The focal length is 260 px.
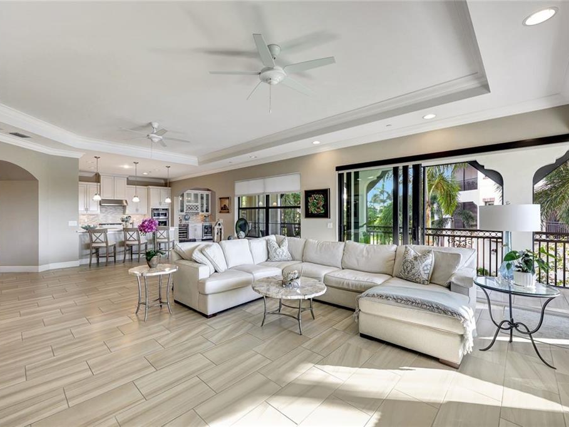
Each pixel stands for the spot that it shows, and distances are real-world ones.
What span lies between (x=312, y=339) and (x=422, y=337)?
3.51 feet

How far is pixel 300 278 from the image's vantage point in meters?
3.65

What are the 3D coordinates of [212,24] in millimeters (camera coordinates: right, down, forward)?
(-620, -1609, 2207)

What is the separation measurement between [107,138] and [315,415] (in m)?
6.23

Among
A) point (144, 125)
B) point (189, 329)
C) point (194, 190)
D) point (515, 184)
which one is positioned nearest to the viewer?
point (189, 329)

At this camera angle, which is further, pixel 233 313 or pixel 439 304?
pixel 233 313

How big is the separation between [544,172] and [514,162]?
43 cm

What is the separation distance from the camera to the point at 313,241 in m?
4.83

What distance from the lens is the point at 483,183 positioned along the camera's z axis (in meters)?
4.61

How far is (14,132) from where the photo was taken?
4.44 meters

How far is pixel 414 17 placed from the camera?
2.19 meters

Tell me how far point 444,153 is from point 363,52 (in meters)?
2.46

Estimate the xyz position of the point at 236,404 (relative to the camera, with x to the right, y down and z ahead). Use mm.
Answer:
(-349, 1366, 1859)

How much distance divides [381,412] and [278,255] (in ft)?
10.2

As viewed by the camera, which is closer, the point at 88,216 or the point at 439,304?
the point at 439,304

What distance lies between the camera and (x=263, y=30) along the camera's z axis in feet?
7.53

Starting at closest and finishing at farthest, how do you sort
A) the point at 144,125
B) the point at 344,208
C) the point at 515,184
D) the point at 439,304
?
the point at 439,304 → the point at 515,184 → the point at 144,125 → the point at 344,208

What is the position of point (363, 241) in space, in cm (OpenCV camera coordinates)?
(158, 56, 539)

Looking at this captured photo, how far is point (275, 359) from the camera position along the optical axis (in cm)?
245

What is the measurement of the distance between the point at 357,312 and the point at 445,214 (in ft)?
11.7

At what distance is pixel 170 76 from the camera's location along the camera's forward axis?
9.97 feet

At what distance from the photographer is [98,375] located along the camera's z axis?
2138mm

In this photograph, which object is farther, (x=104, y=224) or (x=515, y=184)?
(x=104, y=224)
